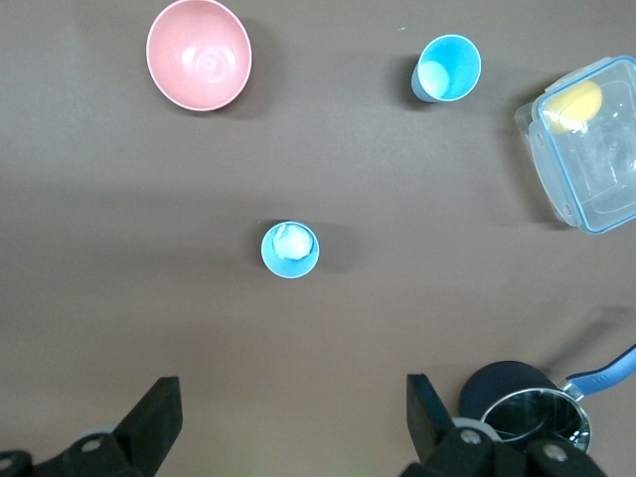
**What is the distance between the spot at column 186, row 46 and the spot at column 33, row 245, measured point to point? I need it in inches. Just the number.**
15.2

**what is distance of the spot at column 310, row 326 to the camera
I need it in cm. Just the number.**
61.7

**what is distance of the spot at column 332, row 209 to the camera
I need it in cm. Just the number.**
57.6

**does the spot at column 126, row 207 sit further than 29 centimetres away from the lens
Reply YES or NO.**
YES

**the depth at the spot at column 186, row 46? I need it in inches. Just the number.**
20.1

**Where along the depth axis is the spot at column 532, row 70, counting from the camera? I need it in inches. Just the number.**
21.0

